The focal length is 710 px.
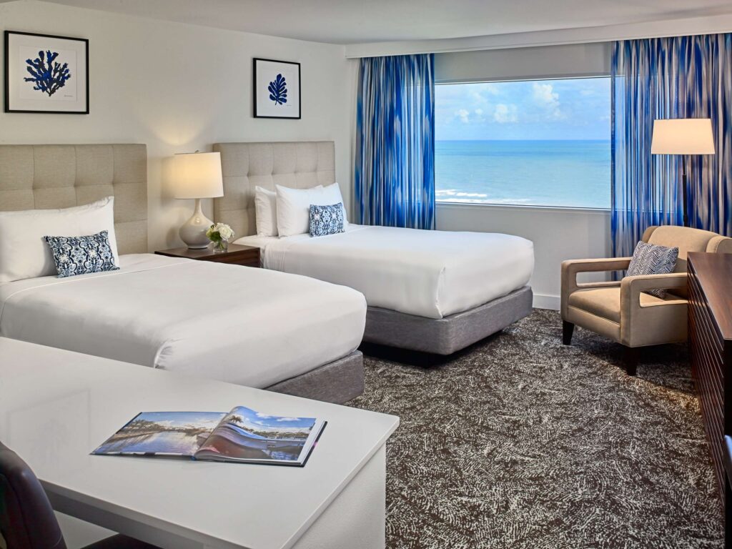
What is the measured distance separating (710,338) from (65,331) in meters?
2.83

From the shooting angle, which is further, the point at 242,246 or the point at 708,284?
the point at 242,246

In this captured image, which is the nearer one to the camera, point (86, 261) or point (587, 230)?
point (86, 261)

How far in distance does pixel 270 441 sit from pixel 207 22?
4.46 metres

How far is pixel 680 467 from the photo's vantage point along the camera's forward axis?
310 cm

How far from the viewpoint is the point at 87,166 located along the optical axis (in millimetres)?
4559

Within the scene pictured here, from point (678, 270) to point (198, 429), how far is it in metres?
4.02

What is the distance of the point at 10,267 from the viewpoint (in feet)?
12.7

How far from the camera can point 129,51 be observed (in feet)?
16.0

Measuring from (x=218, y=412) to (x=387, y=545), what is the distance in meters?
1.16

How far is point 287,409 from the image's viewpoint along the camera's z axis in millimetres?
1641

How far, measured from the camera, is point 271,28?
18.3 ft

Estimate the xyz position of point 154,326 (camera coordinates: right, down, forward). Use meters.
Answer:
(-0.88, 0.21, 2.96)

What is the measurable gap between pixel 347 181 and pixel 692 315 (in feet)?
12.5

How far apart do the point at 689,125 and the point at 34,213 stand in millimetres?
4208

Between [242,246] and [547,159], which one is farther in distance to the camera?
[547,159]

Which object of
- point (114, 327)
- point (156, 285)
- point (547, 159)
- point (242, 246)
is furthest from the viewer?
point (547, 159)

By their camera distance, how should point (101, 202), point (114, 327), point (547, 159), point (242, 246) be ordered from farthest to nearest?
point (547, 159), point (242, 246), point (101, 202), point (114, 327)

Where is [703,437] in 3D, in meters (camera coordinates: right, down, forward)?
(1.62, 0.79, 3.44)

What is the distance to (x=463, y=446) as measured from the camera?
334 centimetres

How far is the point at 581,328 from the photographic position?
5.52 metres

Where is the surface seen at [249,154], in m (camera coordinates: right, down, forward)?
(-0.95, -0.97, 5.79)

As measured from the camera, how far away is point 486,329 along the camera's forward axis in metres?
4.85
